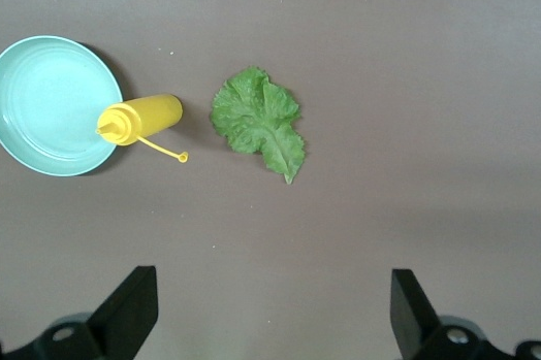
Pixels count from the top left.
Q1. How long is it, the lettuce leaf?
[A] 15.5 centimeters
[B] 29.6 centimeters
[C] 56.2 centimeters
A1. A

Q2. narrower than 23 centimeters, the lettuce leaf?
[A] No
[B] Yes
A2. B

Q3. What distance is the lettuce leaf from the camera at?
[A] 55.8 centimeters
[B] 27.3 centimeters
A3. A

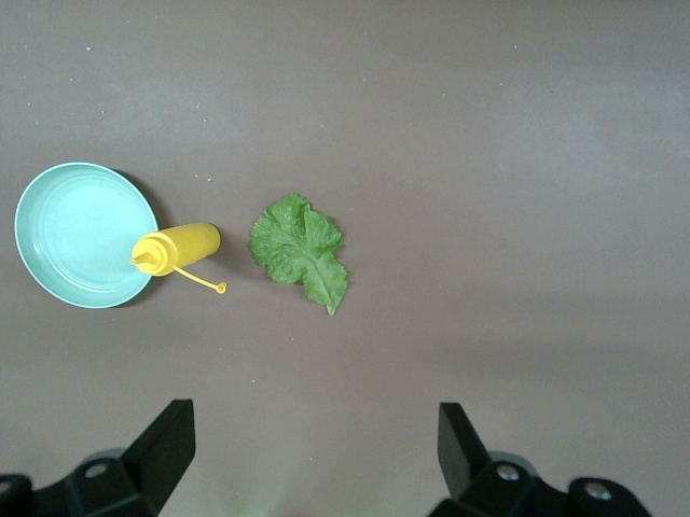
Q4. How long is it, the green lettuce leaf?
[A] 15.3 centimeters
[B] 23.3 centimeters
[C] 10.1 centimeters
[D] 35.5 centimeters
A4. A

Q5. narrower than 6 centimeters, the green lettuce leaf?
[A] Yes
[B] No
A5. B

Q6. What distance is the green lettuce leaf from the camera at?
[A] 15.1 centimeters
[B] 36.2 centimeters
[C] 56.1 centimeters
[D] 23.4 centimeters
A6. C

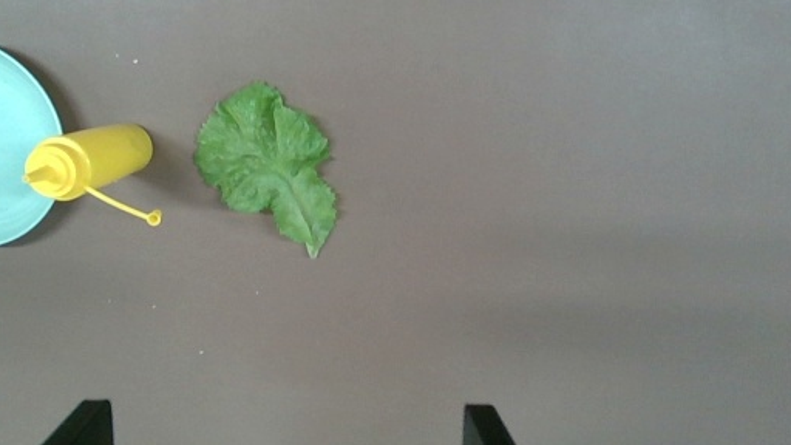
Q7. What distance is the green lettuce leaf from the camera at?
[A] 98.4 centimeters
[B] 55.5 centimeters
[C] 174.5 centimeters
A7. B

